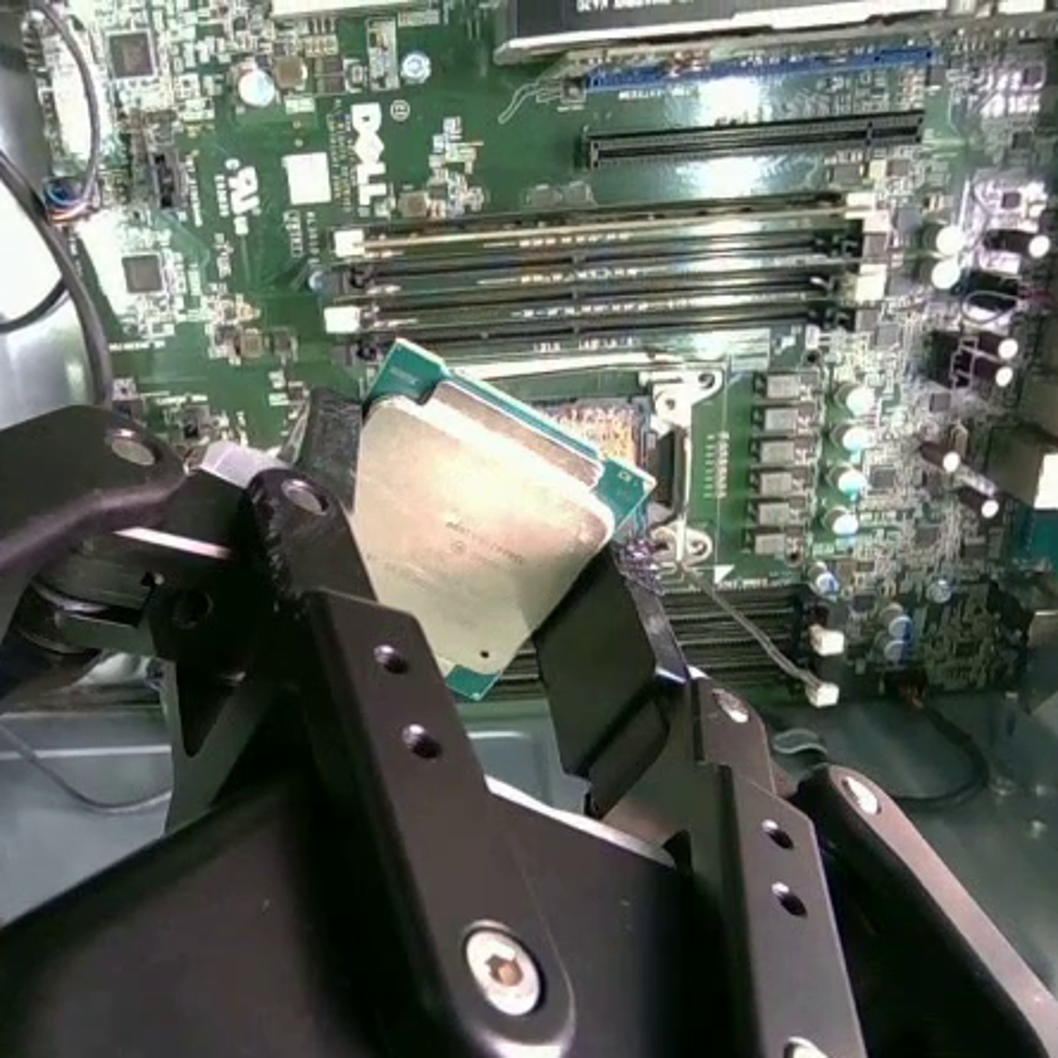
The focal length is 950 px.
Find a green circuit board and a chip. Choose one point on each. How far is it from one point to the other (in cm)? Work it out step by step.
Green circuit board: pixel (272, 144), depth ~ 26.7 cm
Chip: pixel (129, 48), depth ~ 25.8 cm
Difference in the image plane ~ 4.5 cm
Depth difference = 26.7 - 25.8 = 0.9 cm
Total distance = sqrt(difference in the image plane**2 + depth difference**2) = sqrt(4.5**2 + 0.9**2) = 4.6 cm
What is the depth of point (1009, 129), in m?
0.258
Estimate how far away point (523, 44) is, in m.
0.199
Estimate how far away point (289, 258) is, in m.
0.280
